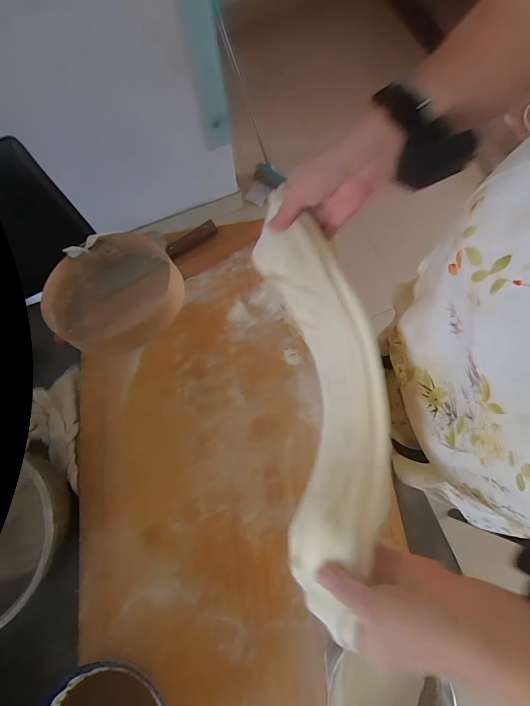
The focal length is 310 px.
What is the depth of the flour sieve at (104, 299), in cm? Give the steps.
Edge pixels: (41, 293), (184, 293)
True size ≈ 27.0 cm
Size in pixels = 184 - 41 = 143 px
Distance from the camera = focal length * true size / size in pixels = 310 * 27.0 / 143 = 58.5 cm
